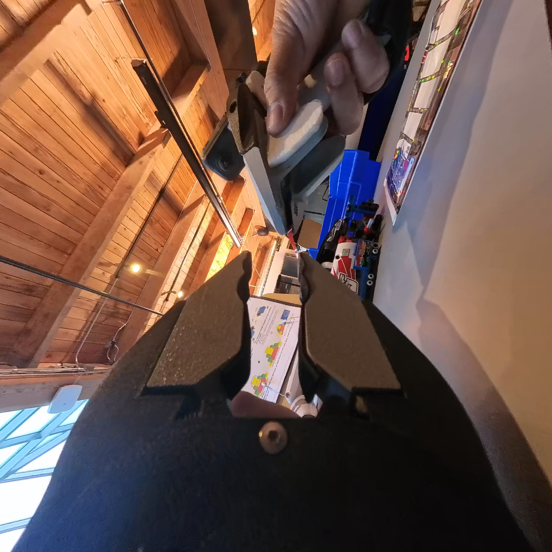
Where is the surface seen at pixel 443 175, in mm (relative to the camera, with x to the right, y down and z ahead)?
(101, -61, 139)

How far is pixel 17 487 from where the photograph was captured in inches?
168.85

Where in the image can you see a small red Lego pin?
(291, 239)

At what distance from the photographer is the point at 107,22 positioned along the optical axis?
239.4 cm

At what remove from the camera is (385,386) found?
0.064m

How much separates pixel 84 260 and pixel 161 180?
171.9cm

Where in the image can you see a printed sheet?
[412, 119]

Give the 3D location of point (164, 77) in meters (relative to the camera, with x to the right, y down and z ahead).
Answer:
(-1.568, -2.780, 3.244)

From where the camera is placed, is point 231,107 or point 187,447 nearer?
point 187,447

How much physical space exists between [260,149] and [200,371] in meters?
0.145

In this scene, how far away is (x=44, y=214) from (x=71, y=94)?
1.180 metres

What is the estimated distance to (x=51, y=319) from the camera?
230.7 cm

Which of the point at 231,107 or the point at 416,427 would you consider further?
the point at 231,107

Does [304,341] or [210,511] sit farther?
[304,341]

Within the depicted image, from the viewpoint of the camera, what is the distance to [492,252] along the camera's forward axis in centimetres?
8.1

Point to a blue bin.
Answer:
[346, 191]

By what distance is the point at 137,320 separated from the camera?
139.41 inches

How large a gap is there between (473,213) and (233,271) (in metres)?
0.107

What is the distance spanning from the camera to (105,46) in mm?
2422

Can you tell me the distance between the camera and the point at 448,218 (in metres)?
0.119
